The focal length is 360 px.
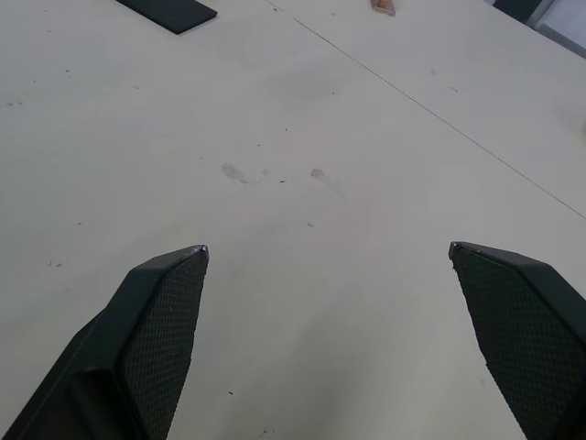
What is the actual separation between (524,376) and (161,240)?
5.51 inches

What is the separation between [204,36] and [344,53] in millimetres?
130

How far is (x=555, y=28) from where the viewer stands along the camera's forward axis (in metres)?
0.737

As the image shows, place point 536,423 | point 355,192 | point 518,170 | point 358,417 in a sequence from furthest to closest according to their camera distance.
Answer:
point 518,170
point 355,192
point 358,417
point 536,423

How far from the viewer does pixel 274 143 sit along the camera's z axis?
0.229 metres

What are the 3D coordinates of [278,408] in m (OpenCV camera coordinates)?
(-0.005, 0.066, 0.124)

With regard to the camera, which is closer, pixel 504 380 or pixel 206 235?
pixel 504 380

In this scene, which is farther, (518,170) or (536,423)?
(518,170)

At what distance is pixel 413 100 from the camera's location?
1.042 feet

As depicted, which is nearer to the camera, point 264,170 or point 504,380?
point 504,380

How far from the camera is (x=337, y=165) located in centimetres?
23.3

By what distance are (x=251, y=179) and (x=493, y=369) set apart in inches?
5.99

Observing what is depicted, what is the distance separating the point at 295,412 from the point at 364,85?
26.4 centimetres

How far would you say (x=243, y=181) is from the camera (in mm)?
202

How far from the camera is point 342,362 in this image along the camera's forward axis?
0.143 meters

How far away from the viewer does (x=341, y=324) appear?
15.5 cm

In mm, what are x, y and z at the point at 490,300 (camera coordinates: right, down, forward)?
(46, 19, 83)

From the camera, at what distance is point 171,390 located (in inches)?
2.86

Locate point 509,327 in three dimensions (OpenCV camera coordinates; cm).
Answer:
(4.6, 2.3, 7.6)

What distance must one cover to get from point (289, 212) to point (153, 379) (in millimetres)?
138

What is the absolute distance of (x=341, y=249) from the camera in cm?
18.9

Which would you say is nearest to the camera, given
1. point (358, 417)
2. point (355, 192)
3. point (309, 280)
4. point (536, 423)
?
point (536, 423)

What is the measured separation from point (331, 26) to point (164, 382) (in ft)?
1.238
